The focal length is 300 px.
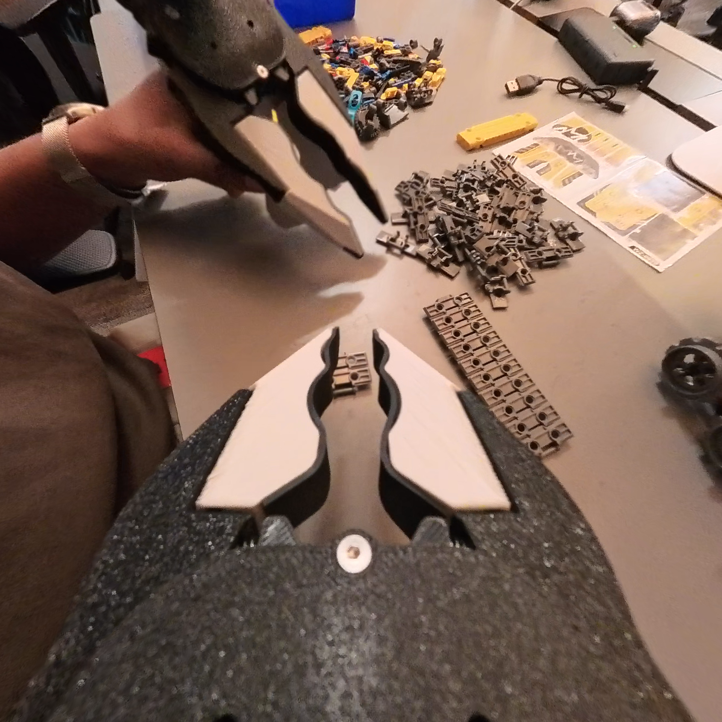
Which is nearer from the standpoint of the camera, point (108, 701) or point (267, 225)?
point (108, 701)

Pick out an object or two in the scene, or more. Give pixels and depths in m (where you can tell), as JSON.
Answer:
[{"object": "cable", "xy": [562, 86]}, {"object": "black box", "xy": [605, 47], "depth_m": 0.366}, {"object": "yellow beam", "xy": [496, 131], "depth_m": 0.317}, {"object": "printed sheet", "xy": [609, 187], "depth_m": 0.292}]

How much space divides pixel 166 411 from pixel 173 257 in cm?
12.6

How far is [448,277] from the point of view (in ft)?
0.802

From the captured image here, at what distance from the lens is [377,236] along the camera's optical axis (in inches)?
10.18

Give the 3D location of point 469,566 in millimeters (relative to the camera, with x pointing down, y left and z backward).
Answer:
(34, -18, -50)

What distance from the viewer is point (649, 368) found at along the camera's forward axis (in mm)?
211

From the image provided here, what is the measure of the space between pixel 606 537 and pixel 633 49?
54.8cm

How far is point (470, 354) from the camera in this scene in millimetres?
208

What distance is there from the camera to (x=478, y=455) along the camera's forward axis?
2.93 inches

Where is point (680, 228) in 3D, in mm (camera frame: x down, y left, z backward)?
(-117, -284, -269)

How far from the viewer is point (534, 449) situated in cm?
18.3

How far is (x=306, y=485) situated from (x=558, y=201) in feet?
1.120

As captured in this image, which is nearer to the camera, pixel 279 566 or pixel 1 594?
pixel 279 566

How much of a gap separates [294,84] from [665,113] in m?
0.434

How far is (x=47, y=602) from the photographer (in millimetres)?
132

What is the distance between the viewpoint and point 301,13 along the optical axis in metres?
0.417

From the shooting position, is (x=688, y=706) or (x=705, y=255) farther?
(x=705, y=255)
